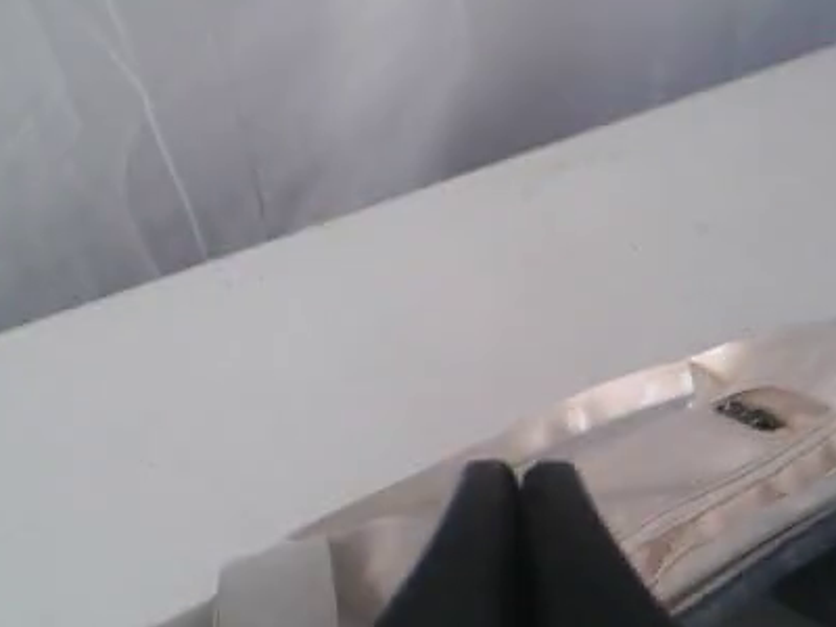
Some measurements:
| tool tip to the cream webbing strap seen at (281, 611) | 0.290 metres |
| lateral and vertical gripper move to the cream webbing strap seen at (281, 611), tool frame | 0.084 metres to the left, 0.181 metres down |
